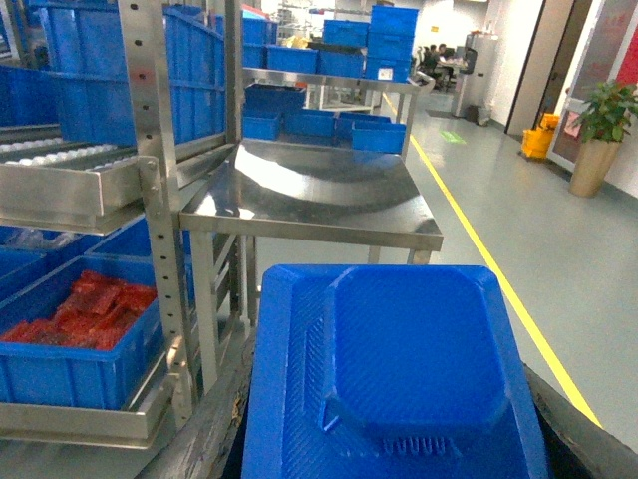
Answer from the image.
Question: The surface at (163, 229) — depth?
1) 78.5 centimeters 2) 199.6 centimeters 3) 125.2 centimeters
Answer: 1

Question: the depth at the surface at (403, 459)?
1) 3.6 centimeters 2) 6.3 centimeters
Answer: 2

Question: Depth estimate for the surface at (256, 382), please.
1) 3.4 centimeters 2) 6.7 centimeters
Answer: 2

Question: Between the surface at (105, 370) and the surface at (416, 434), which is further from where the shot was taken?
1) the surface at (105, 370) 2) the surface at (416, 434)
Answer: 1

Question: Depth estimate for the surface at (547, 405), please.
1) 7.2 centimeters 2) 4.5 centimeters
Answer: 1

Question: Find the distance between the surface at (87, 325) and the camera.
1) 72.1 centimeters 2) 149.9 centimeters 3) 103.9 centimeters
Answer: 3

